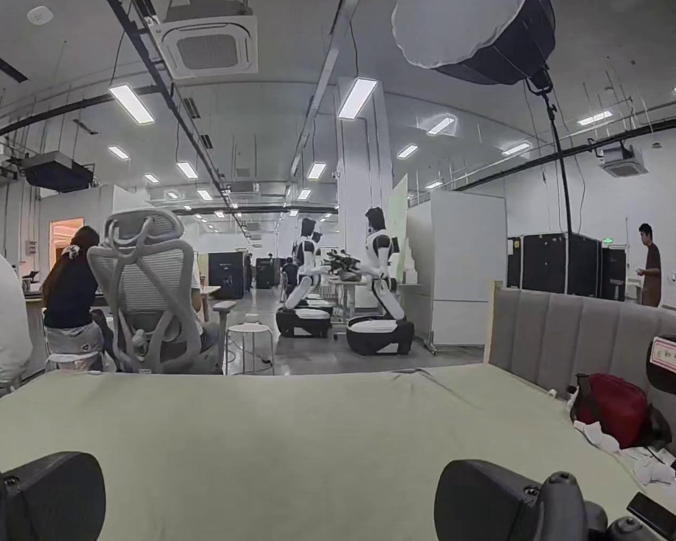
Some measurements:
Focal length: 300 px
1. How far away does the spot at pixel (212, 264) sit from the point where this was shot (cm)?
roughly 692.3 centimeters
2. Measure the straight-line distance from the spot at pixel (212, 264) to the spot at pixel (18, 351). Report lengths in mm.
roughly 6387 millimeters
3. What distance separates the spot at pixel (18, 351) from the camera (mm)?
roughly 773 millimeters
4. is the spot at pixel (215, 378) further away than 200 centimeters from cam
nope
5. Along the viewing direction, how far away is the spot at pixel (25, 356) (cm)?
roughly 80.2 centimeters
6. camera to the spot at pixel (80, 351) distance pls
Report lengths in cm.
roughly 115.3 centimeters
